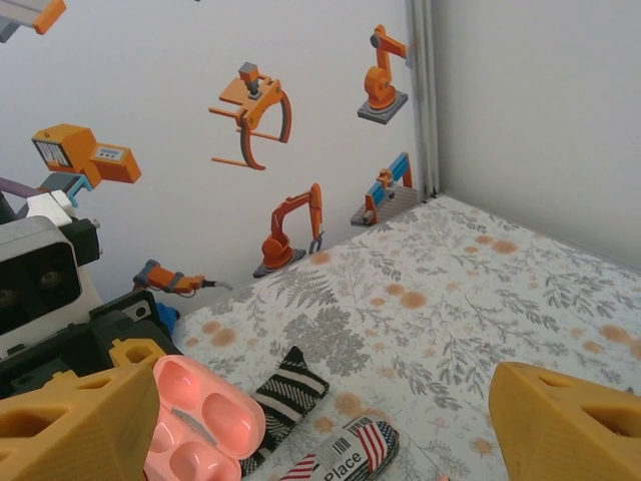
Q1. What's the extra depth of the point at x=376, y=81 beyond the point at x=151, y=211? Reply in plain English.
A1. Measured from the camera, the point at x=376, y=81 sits behind the point at x=151, y=211 by 109 mm.

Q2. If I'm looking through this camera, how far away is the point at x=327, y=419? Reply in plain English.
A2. The distance from the camera to the point at x=327, y=419 is 473 mm.

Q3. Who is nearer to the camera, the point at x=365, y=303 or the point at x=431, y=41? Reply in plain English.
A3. Comparing how far the point at x=365, y=303 and the point at x=431, y=41 are from the camera, the nearer is the point at x=365, y=303.

